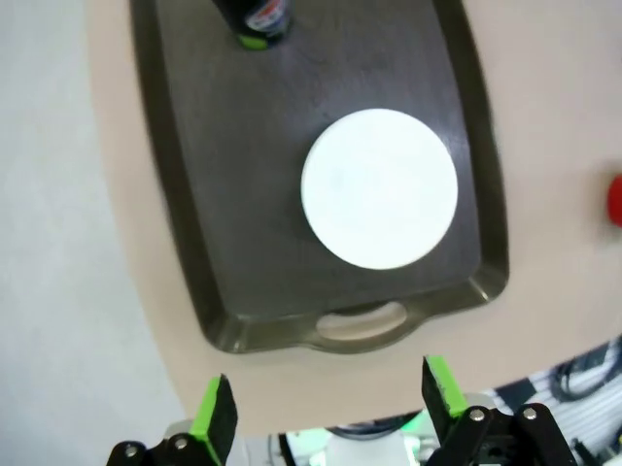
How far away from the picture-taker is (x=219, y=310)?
0.317 metres

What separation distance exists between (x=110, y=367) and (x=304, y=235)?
31.3cm

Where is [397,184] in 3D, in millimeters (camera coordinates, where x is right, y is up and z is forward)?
(62, 38, 245)

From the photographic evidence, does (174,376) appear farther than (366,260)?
Yes

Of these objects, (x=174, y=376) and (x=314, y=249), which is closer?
(x=314, y=249)

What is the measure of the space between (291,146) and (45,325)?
0.374 metres

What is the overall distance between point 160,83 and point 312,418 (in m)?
0.368

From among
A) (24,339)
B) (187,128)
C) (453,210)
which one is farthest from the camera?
(24,339)

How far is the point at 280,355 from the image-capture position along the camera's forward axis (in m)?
0.334

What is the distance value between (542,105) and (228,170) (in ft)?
1.019

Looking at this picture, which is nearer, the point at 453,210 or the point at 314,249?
the point at 453,210

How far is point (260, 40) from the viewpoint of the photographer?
0.786ft

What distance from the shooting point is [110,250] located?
0.308m

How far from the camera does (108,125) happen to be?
27.8cm

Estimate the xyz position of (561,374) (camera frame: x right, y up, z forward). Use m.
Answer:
(0.472, -0.257, 0.510)

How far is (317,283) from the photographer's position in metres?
0.317

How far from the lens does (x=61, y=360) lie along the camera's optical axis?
1.261 ft

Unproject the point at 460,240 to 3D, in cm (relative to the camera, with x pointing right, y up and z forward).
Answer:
(14.0, -0.2, 31.0)

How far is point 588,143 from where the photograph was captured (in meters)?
0.289

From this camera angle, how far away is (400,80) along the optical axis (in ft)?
0.904

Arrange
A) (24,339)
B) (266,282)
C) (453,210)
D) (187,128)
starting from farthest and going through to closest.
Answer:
1. (24,339)
2. (266,282)
3. (187,128)
4. (453,210)

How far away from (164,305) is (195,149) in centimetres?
15.3

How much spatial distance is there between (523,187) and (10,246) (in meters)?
0.566
